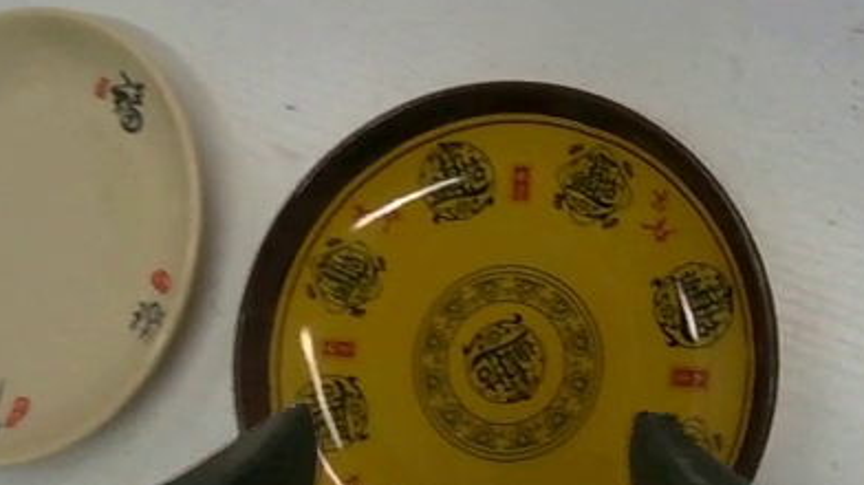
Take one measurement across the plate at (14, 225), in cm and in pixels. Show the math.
True span ≈ 15.2 cm
Opposite edges: (12, 12), (12, 464)
Span in pixels = 464 − 12 = 452 px
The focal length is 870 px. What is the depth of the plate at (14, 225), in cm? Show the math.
Distance = focal length × true span ÷ span in pixels = 870 × 15.2 ÷ 452 = 29.3 cm
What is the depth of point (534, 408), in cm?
23.9
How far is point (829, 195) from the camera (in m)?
0.23
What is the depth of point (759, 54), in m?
0.24
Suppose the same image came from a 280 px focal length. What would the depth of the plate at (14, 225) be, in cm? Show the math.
Distance = focal length × true span ÷ span in pixels = 280 × 15.2 ÷ 452 = 9.4 cm
